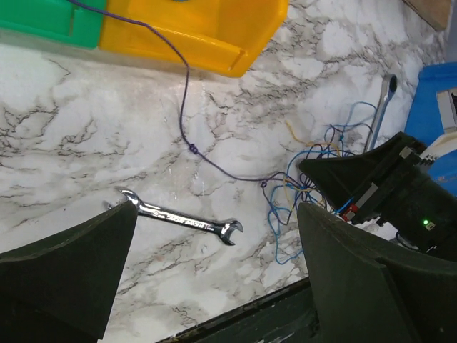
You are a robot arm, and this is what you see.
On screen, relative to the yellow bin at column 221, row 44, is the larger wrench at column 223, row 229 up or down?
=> Down
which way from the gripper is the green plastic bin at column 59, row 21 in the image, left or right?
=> Left
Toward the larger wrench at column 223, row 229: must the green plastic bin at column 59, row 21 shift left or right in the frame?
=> Right
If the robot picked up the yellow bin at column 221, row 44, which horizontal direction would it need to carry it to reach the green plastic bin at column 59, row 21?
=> Left
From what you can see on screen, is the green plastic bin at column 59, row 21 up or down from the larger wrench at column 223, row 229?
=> Up
